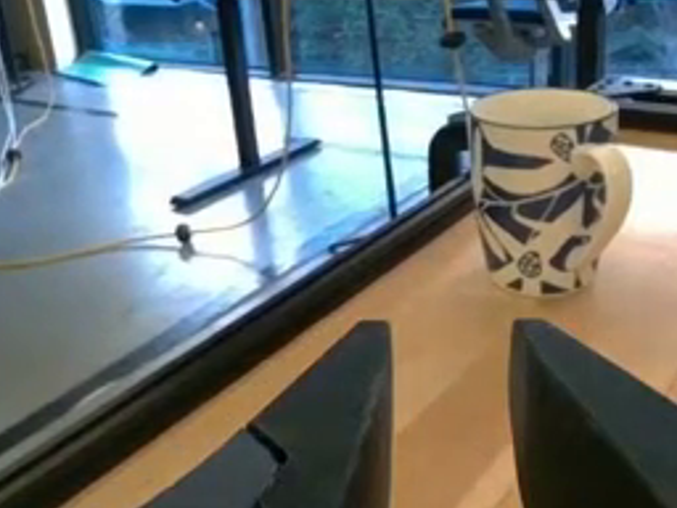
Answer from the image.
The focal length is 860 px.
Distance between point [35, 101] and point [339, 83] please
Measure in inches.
67 inches.
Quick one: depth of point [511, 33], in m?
2.36 metres.
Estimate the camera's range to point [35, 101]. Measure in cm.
448 centimetres.
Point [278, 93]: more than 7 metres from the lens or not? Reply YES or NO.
NO.
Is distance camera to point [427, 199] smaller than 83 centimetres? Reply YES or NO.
YES.
